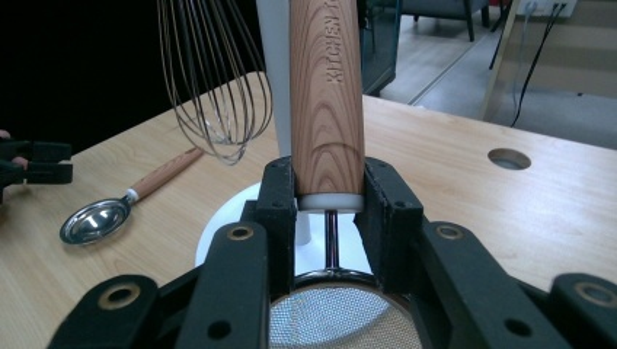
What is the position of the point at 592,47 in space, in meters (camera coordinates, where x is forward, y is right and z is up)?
(1.159, 1.051, 0.468)

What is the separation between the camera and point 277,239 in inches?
3.04

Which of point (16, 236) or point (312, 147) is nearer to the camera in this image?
point (312, 147)

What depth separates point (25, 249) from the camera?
1.126 ft

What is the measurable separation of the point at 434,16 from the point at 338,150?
3.381 meters

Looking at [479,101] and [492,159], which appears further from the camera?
[479,101]

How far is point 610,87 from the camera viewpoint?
1.199 metres

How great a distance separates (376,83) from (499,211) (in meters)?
1.839

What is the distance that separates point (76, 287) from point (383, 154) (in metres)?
0.378

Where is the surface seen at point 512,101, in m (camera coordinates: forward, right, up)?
(1.810, 1.184, 0.422)

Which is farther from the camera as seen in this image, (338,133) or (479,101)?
(479,101)

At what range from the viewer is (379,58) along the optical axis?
202.8 centimetres

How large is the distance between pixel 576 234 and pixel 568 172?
0.110 meters

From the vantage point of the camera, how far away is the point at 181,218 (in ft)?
1.195

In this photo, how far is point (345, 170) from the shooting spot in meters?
0.095

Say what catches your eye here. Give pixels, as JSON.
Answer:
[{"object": "whisk", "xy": [216, 80]}]

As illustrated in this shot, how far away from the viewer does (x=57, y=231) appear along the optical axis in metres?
0.362

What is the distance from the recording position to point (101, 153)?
1.620 feet
